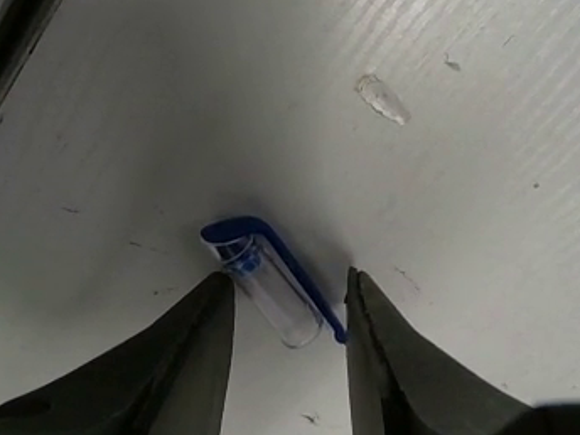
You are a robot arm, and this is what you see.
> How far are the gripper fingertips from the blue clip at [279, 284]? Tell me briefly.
It's 0.5 centimeters.
